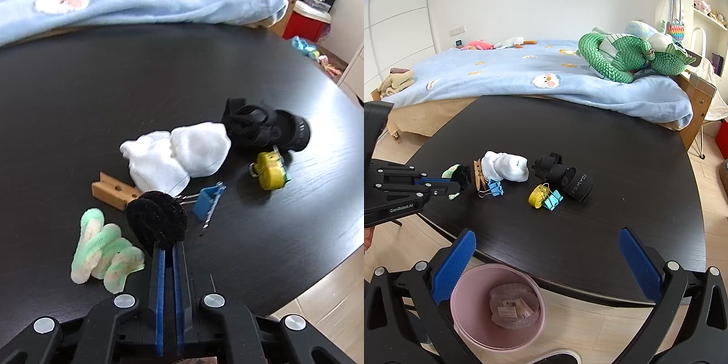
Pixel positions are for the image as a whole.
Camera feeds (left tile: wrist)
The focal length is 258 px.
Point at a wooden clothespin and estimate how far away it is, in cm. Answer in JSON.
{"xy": [111, 192], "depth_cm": 15.9}
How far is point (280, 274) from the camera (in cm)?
15.6
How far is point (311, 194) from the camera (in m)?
0.20
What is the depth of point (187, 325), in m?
0.07
